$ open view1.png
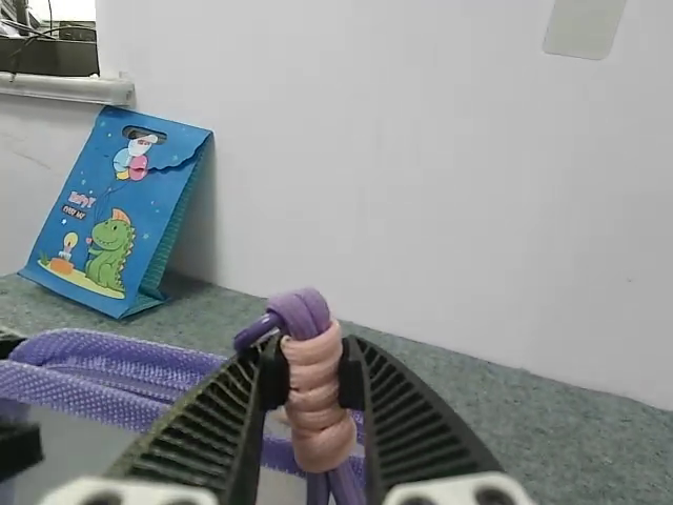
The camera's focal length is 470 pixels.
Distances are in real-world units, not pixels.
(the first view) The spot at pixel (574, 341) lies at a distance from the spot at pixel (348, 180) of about 310 mm.
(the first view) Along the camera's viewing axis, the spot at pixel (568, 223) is 484 mm out.
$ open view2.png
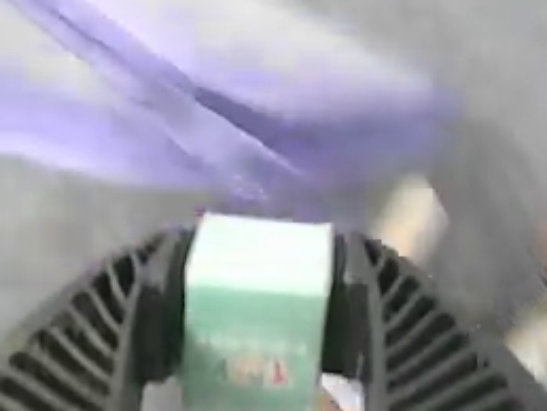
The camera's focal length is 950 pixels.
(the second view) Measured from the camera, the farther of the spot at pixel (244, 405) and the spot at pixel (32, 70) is the spot at pixel (32, 70).
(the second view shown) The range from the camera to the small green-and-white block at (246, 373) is 123 mm.
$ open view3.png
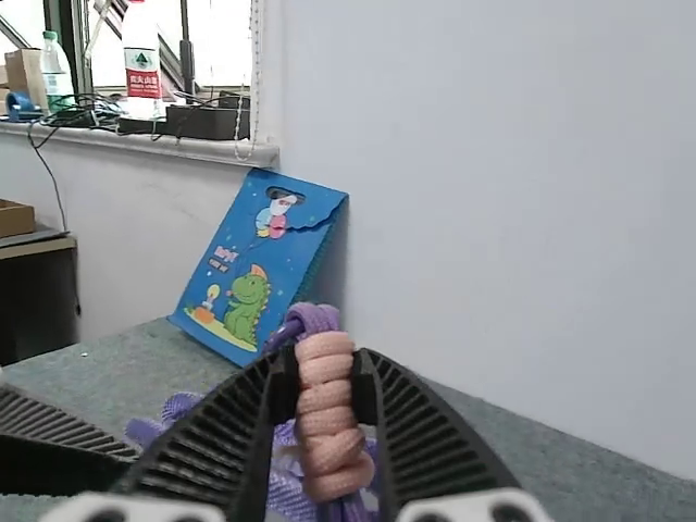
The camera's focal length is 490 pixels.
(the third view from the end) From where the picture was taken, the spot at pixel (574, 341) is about 518 mm away.
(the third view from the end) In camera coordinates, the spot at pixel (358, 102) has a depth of 535 mm.
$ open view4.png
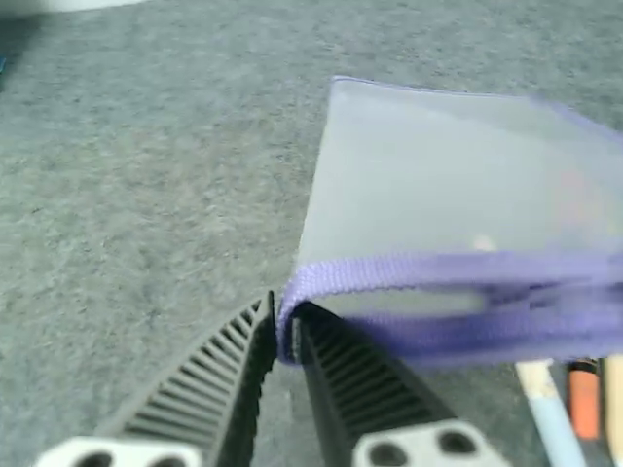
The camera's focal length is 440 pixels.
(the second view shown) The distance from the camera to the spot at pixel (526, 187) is 333 mm.
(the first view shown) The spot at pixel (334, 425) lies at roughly 123 mm from the camera.
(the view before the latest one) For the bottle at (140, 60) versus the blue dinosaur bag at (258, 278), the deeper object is the bottle.
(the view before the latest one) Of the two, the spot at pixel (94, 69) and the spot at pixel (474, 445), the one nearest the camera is the spot at pixel (474, 445).
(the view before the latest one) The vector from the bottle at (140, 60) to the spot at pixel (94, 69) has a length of 637 mm.
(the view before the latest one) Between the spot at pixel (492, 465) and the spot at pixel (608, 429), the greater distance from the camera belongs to the spot at pixel (608, 429).
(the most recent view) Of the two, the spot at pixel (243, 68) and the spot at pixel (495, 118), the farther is the spot at pixel (243, 68).
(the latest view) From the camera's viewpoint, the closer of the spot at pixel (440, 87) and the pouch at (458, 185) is the pouch at (458, 185).
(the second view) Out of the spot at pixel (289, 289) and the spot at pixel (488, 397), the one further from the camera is the spot at pixel (289, 289).
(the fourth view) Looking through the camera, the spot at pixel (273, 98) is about 310 mm away.
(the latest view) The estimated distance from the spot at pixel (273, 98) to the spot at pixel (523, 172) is 170 mm.
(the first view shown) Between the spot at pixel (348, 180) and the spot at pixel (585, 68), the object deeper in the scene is the spot at pixel (348, 180).
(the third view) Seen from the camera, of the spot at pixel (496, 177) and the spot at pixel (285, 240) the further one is the spot at pixel (285, 240).
